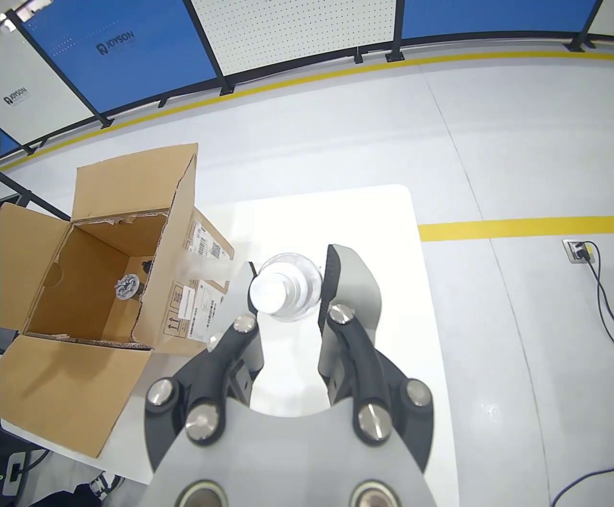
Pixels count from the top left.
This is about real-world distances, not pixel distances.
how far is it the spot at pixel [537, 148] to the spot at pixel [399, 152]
77.4 centimeters
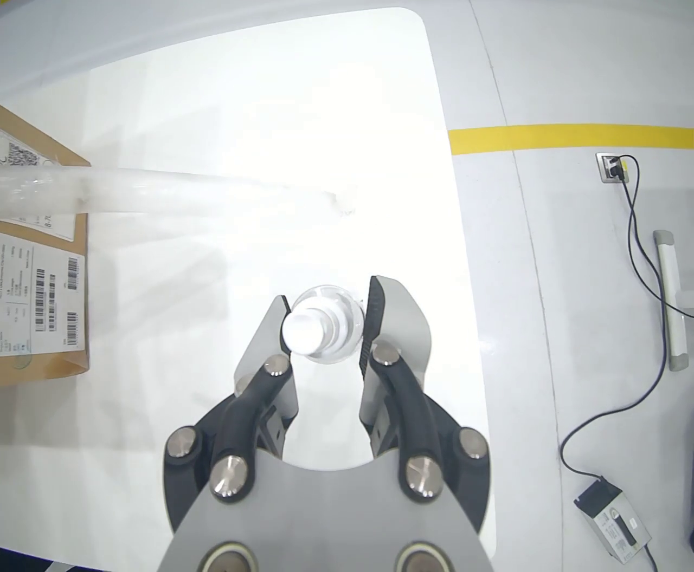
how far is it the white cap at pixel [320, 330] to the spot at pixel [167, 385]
24.9 centimeters
